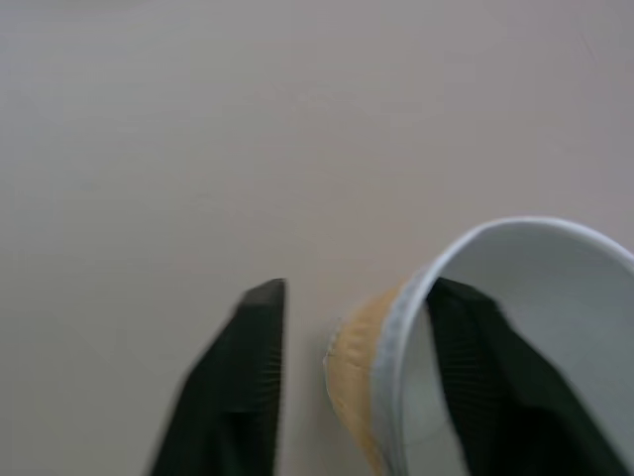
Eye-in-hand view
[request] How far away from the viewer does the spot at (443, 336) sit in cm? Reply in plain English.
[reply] Somewhere near 8.3 centimetres.
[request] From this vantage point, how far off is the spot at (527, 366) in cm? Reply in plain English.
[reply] That's 6.5 centimetres.
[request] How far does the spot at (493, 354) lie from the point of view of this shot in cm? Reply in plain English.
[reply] Approximately 6.7 centimetres.
